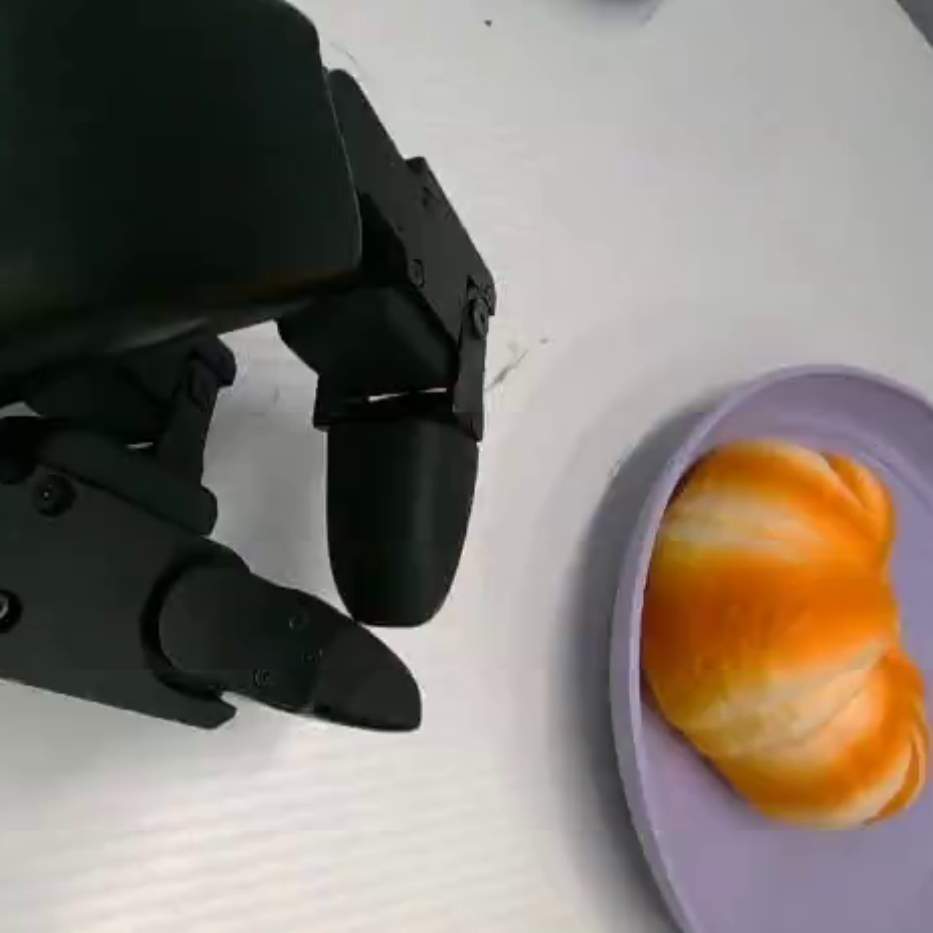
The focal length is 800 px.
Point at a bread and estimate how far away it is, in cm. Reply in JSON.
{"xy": [779, 666], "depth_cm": 18.7}
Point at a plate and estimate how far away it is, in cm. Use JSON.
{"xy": [909, 887], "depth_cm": 23.9}
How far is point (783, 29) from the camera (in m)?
0.303
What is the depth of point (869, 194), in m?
0.308
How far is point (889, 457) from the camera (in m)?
0.271
